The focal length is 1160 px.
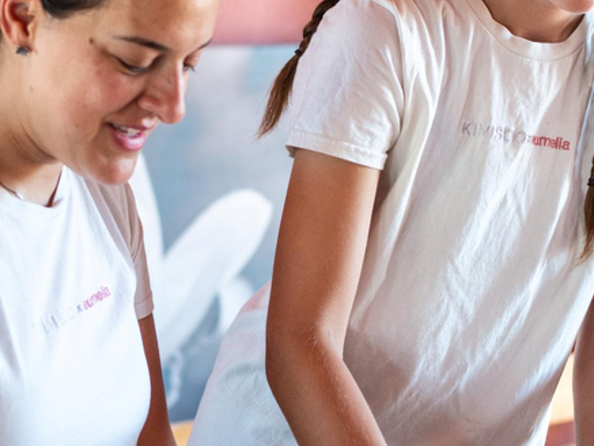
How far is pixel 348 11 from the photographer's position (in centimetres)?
117

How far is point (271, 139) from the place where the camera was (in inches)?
101

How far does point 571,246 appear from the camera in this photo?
1.27 meters

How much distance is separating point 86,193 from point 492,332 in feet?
1.49

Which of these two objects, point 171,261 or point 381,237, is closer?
point 381,237

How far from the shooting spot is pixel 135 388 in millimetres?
1129

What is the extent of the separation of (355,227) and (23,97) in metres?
0.33

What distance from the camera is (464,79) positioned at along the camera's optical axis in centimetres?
120

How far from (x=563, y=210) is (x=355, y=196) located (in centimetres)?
27

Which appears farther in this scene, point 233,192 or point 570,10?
point 233,192

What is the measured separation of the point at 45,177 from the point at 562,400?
2.07m

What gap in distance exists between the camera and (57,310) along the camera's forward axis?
103 cm

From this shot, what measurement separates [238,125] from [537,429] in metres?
1.33

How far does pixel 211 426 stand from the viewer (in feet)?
4.37

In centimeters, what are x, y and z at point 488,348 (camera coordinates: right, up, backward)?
(21, -14, -125)

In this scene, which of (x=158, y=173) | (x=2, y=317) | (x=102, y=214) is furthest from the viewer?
(x=158, y=173)

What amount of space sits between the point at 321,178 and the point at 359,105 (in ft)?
0.26

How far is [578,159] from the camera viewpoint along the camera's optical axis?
49.6 inches

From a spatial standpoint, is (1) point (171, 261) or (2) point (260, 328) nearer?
(2) point (260, 328)

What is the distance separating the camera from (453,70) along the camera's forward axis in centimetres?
120

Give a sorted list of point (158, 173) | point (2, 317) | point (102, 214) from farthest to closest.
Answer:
point (158, 173) → point (102, 214) → point (2, 317)

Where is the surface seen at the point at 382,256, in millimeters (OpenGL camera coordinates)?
(88, -34, -1189)

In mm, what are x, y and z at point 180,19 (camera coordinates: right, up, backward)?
(-97, 168, -964)
